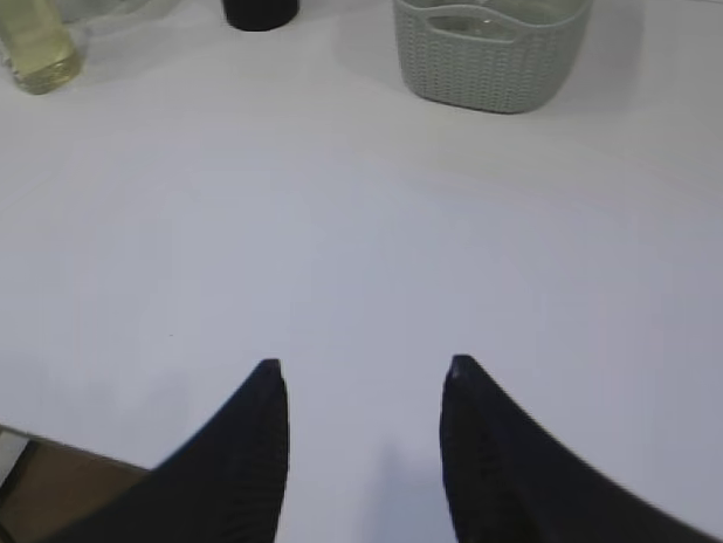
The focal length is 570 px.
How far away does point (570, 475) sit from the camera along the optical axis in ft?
0.250

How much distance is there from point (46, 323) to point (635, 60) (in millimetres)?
527

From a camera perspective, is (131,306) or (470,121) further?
(470,121)

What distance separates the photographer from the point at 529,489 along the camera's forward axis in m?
0.073

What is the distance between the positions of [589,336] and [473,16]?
0.241 m

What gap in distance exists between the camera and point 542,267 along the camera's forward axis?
39.2 centimetres

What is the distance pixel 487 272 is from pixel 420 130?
15.4cm

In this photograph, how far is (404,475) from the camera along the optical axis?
31.8cm

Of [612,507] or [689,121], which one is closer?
[612,507]

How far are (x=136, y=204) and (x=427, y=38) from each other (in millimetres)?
262

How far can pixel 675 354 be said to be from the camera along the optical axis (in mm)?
350

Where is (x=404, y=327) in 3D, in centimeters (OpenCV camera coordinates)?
(2.8, 3.6, 37.1)

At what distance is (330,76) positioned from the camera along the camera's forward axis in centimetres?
53.4

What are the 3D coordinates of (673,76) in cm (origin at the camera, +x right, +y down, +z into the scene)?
(27.3, -17.1, 49.9)

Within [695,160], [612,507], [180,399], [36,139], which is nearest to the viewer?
[612,507]

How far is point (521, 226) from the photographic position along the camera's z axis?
0.414 metres

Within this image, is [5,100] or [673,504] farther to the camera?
[5,100]

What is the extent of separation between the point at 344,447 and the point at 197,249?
0.184 metres

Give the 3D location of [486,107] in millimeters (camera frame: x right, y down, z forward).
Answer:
(106, -140, 484)

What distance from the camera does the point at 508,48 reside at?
42.6 centimetres

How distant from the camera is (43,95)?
54.3cm

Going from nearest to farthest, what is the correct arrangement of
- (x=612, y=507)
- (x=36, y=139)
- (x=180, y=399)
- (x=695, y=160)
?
(x=612, y=507) < (x=180, y=399) < (x=695, y=160) < (x=36, y=139)

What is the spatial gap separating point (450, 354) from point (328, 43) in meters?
0.356
